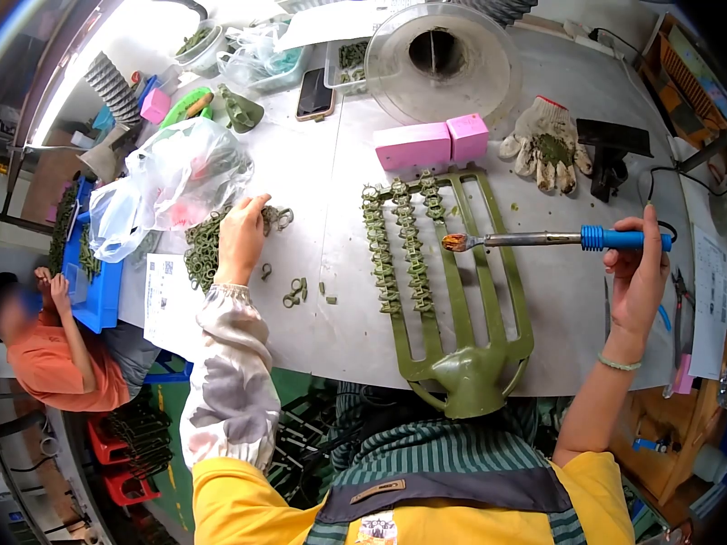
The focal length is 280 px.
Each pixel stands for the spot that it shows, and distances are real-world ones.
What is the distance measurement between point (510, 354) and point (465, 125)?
1.018 ft

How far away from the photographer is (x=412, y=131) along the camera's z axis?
353 millimetres

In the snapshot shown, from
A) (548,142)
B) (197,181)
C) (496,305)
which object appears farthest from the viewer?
(197,181)

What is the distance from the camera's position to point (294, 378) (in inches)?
48.43

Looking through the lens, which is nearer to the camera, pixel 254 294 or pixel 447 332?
pixel 447 332

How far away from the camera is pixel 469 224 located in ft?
1.220

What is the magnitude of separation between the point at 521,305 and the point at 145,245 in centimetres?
76.6

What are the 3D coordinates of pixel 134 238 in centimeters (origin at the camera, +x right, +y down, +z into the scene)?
(-49.6, -8.3, 45.6)

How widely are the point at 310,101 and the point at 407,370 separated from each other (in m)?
0.649

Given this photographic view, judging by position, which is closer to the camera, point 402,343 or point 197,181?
point 402,343

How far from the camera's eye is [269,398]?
0.331m

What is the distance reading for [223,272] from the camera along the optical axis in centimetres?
35.5

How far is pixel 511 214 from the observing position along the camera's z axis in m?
0.368

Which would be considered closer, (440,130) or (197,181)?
(440,130)

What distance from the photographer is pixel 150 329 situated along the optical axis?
0.515 m

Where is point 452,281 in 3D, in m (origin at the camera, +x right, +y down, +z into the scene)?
(0.115, 0.011, 0.349)

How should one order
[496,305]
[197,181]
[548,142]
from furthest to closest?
[197,181] → [548,142] → [496,305]

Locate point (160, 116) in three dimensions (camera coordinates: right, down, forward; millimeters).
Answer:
(-638, -510, 612)

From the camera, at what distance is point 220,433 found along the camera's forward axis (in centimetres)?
23.4

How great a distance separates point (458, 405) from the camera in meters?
0.290

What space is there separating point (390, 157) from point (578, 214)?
1.033 ft

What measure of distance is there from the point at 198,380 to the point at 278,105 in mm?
550

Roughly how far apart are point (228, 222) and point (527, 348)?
1.447 feet
